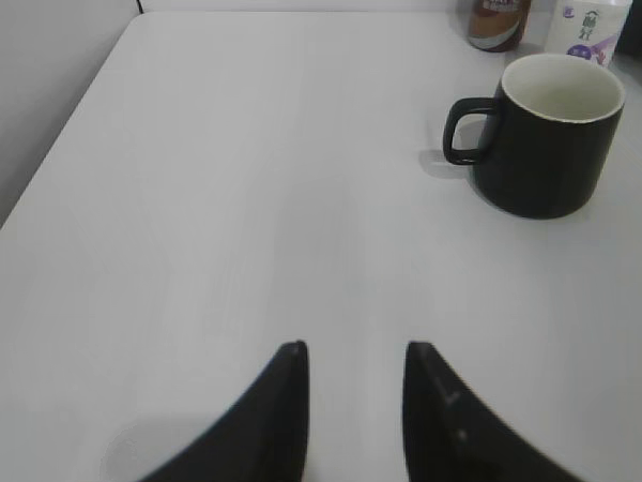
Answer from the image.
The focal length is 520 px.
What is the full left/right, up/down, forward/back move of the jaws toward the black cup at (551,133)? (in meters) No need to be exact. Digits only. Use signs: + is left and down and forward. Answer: [-0.13, -0.01, 0.24]
